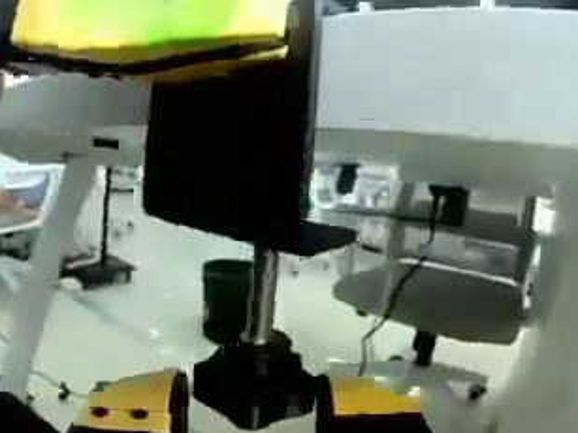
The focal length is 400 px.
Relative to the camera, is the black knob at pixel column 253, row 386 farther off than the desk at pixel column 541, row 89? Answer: yep
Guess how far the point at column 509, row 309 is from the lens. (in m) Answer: 0.87 metres
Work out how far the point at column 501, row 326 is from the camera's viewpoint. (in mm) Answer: 850 millimetres
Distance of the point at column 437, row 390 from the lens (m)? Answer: 1.22 metres
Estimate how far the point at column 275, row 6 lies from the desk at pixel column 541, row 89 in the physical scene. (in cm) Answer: 5 centimetres
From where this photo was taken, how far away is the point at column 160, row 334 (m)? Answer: 1.47 metres
